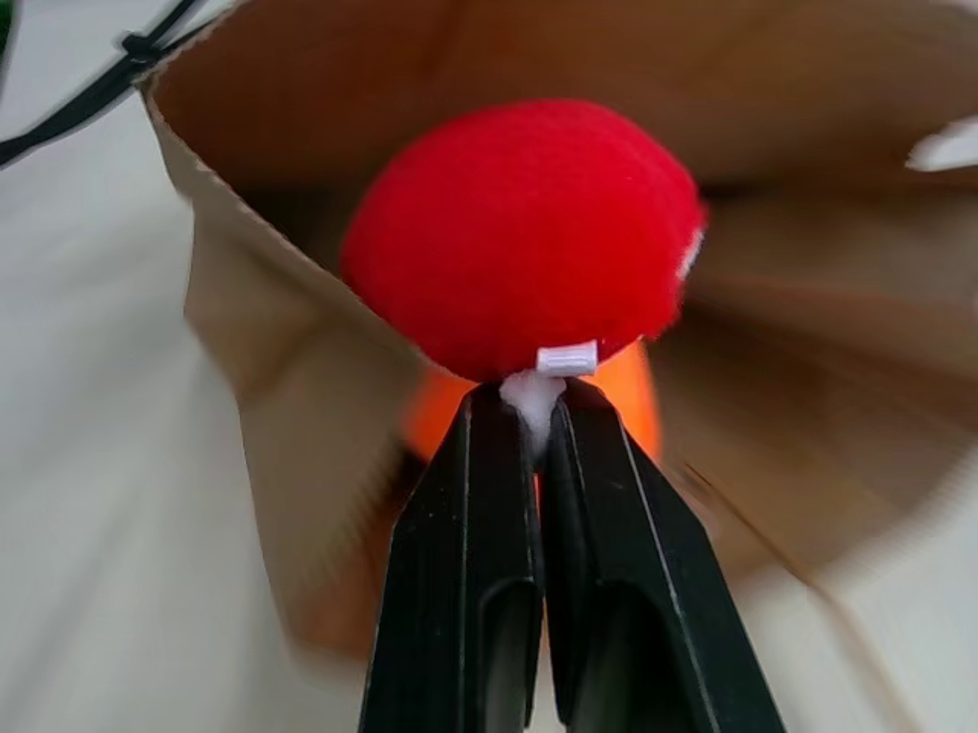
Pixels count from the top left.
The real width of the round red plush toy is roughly 49 millimetres.
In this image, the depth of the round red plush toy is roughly 83 millimetres.
